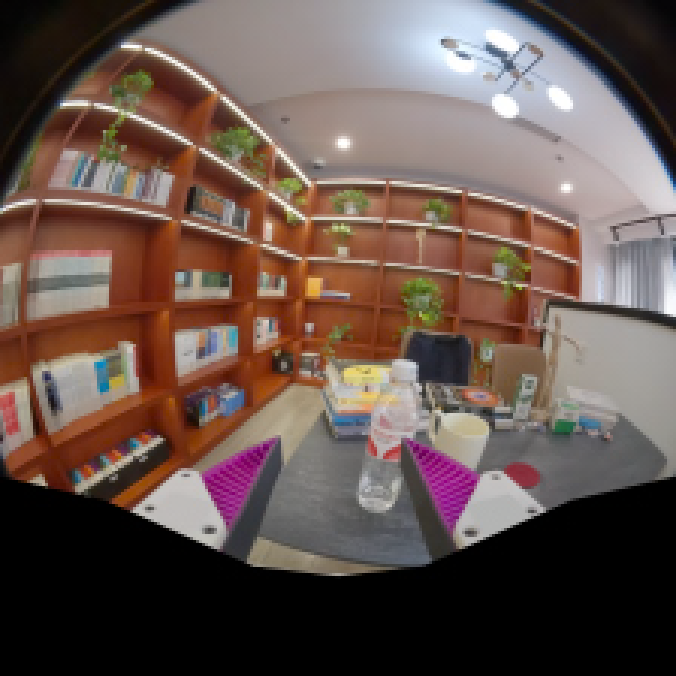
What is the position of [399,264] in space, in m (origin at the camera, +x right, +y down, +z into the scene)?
(0.583, -0.703, 2.431)

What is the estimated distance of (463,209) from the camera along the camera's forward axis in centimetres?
216.2

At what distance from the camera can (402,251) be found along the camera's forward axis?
2530 millimetres

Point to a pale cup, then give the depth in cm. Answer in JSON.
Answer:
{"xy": [460, 439], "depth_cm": 33.7}

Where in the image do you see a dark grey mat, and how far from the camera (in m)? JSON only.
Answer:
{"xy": [339, 514], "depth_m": 0.302}

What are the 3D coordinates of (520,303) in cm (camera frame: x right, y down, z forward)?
(189.6, -35.4, 226.4)

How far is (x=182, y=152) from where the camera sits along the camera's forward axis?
95.3 cm

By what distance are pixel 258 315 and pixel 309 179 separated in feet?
5.111

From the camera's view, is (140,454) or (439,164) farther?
(439,164)

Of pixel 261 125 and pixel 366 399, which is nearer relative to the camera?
pixel 366 399

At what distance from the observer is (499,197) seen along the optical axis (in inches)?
80.01

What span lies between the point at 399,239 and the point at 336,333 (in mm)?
1177

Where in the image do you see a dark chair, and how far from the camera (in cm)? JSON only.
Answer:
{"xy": [445, 360], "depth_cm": 119.0}

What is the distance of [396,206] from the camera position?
2461 millimetres

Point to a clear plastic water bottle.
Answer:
(384,460)

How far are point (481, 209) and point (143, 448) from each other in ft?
11.240

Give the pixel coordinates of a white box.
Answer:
(593, 402)

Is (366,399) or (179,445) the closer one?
(366,399)

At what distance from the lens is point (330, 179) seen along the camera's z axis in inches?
95.01

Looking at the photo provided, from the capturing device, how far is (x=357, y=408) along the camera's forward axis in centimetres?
55.3

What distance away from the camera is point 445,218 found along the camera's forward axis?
2281mm

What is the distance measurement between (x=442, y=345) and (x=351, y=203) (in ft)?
6.130
